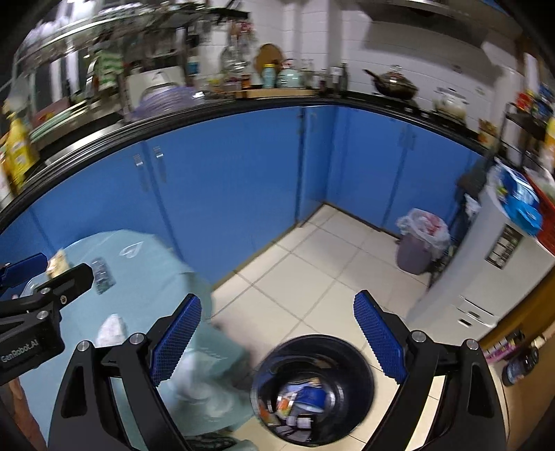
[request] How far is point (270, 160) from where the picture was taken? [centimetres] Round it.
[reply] About 87 centimetres.
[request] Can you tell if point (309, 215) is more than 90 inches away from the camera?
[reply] No.
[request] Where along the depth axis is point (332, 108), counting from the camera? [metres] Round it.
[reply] About 1.03 metres.
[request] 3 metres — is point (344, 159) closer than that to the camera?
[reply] Yes.
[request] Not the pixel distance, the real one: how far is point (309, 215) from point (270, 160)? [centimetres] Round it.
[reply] About 62 centimetres.
